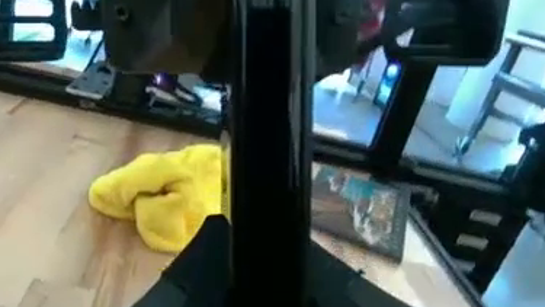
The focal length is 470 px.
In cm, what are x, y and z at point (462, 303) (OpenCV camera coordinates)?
(16.8, 13.4, 44.5)

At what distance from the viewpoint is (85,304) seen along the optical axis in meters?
0.299

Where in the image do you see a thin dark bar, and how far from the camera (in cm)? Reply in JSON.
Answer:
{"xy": [257, 69], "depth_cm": 6.8}

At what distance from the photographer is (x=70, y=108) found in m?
0.613

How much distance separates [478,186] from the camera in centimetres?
71.3

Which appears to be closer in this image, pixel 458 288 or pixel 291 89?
pixel 291 89

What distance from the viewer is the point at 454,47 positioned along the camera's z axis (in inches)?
6.20

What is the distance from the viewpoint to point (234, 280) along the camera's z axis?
72mm

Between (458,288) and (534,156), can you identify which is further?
(534,156)

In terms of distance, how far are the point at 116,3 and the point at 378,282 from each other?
385 millimetres

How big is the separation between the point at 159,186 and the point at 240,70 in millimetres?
344

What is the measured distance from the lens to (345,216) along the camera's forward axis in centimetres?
51.6

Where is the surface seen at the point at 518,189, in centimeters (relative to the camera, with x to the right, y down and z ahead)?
(35.1, 5.3, 73.4)

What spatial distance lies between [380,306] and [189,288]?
0.090 feet

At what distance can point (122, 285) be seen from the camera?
328mm

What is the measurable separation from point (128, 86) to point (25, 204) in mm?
285

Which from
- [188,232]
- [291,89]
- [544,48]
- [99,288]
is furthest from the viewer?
[544,48]

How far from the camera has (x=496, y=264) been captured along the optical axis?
74.9 cm
